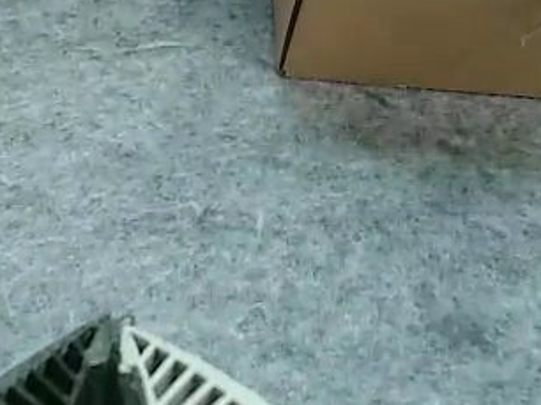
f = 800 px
The camera is separated from point x=538, y=294 by 22.6 cm.
Looking through the camera, point x=513, y=16 is about 24.0 cm away.
As far as I can tell, point x=439, y=227 is 23.3 cm from the camera.
The scene depth at point x=382, y=122 is 25.2 cm.
Seen from the camera, of point x=204, y=232 and point x=538, y=96 the further one is point x=538, y=96.
Measured from the camera, point x=487, y=48 is 25.0 cm away.
Measured point to point, point x=538, y=294 and point x=513, y=16 are 7.9 cm apart.
